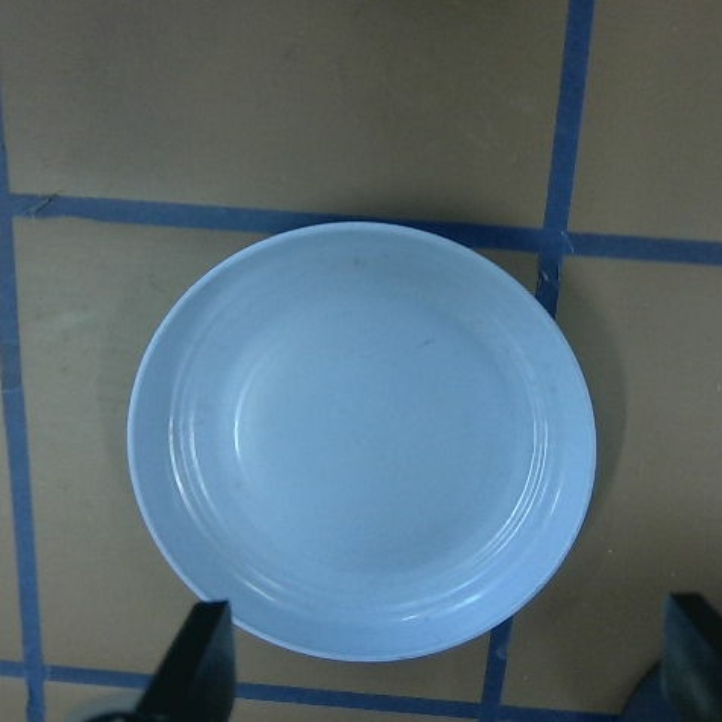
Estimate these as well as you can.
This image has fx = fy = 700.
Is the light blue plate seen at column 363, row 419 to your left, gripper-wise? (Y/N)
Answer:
Y.
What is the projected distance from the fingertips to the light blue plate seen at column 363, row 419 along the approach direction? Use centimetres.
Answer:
Roughly 15.9 centimetres ahead of the tips.
